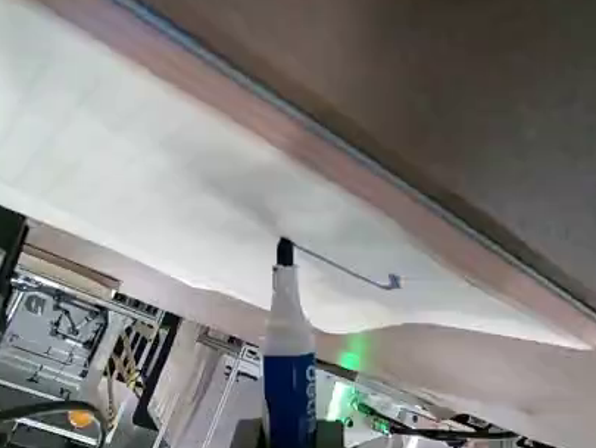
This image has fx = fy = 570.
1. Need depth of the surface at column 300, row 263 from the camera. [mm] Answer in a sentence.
The photo places the surface at column 300, row 263 at a depth of 156 mm.
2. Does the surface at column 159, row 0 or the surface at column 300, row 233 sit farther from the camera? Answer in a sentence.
Of the surface at column 159, row 0 and the surface at column 300, row 233, the one with the larger depth is the surface at column 300, row 233.
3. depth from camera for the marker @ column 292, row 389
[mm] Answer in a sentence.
As far as I can tell, the marker @ column 292, row 389 is 139 mm from the camera.
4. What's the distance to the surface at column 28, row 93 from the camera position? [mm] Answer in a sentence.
Measured from the camera, the surface at column 28, row 93 is 110 mm away.
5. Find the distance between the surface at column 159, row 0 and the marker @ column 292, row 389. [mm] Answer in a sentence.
Measured point to point, the surface at column 159, row 0 and the marker @ column 292, row 389 are 94 mm apart.
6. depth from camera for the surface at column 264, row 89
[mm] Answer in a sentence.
The distance from the camera to the surface at column 264, row 89 is 90 mm.
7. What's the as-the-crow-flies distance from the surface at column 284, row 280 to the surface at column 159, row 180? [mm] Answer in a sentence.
distance from the surface at column 284, row 280 to the surface at column 159, row 180 is roughly 39 mm
